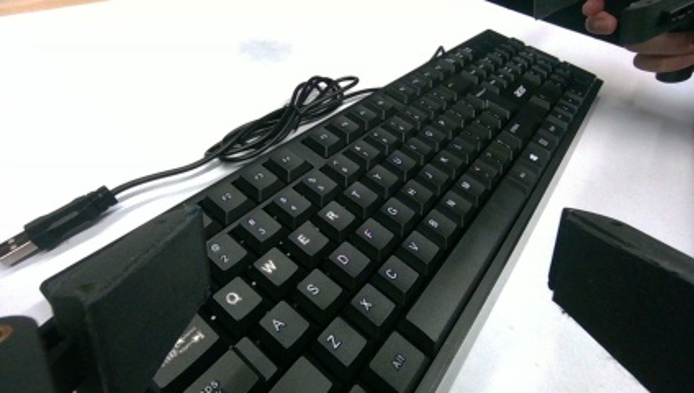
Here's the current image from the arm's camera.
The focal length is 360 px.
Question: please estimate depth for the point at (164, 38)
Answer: Its depth is about 0.302 metres.

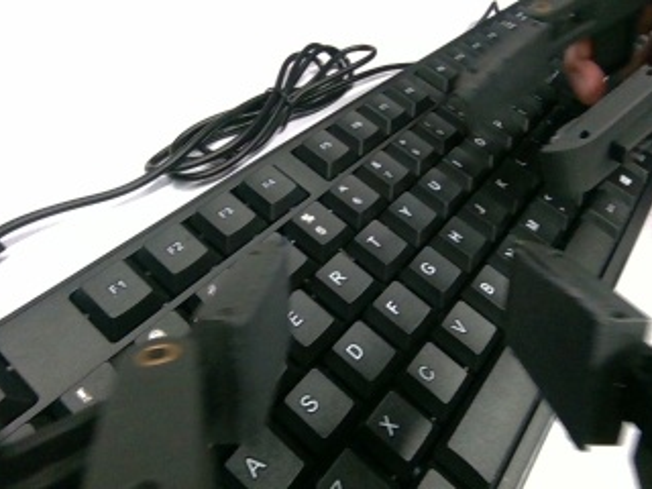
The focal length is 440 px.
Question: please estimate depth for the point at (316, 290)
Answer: Its depth is about 0.135 metres.

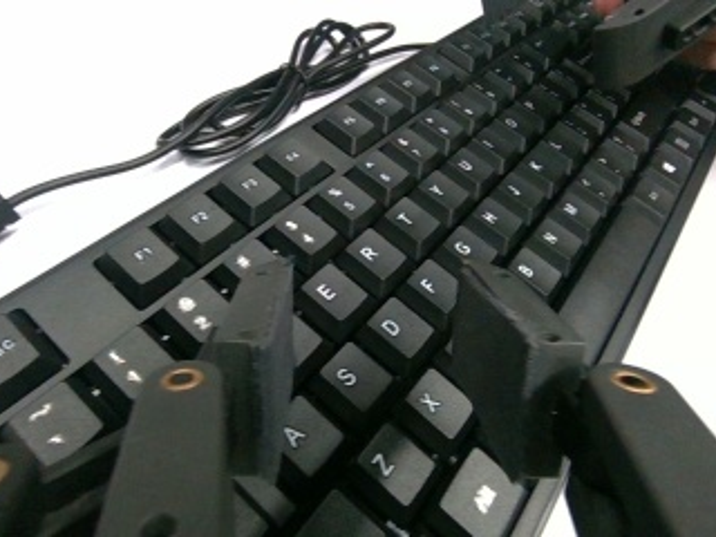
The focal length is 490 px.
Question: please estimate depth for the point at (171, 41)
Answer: Its depth is about 0.214 metres.

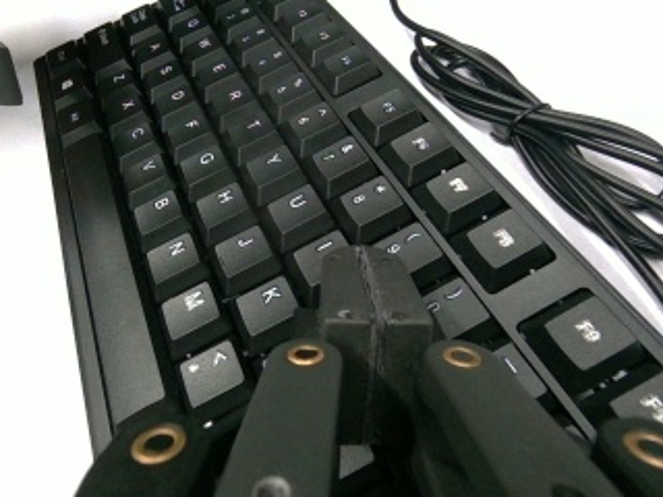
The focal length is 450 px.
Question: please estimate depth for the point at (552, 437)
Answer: Its depth is about 0.051 metres.

